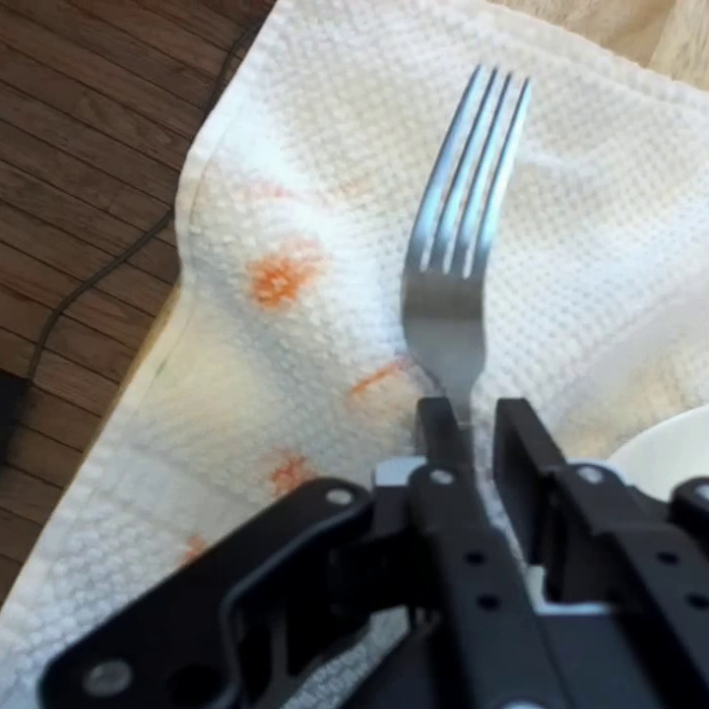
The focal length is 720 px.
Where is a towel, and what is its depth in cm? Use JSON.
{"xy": [275, 415], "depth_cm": 21.3}
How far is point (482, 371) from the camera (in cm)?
20.8
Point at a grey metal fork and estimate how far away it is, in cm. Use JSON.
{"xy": [450, 296], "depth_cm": 20.8}
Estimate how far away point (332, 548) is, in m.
0.111
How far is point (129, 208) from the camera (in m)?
1.174
